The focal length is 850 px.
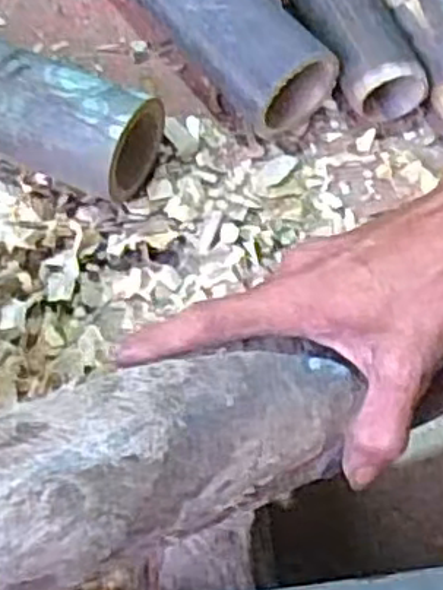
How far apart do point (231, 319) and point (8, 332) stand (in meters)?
0.208

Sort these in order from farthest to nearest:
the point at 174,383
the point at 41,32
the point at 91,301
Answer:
the point at 41,32 → the point at 91,301 → the point at 174,383

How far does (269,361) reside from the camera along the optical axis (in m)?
0.355

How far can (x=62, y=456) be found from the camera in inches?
12.88

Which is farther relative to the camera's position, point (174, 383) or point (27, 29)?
point (27, 29)

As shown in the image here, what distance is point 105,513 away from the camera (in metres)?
0.328

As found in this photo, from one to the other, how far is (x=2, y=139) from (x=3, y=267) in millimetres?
83

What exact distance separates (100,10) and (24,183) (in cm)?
17.3

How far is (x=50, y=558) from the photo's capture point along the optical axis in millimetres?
324

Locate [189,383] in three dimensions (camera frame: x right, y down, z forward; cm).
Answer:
(-1.3, 3.3, 34.8)

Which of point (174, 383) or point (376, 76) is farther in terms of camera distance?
point (376, 76)

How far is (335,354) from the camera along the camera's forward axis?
352 mm

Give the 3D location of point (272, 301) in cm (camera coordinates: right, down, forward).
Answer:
(2.1, 0.2, 34.5)

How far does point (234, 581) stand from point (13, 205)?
28.2 cm

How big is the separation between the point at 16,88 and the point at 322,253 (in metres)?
0.272

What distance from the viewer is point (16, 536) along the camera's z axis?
0.319m

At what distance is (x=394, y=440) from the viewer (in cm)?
33.8

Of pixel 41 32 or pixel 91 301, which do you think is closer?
pixel 91 301

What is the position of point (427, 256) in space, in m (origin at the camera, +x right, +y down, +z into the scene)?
(0.080, -0.016, 0.330)

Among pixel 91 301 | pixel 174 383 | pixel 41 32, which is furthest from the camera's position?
pixel 41 32

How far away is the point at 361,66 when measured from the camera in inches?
22.58

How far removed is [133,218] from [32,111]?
0.314ft

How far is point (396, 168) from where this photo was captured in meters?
0.598
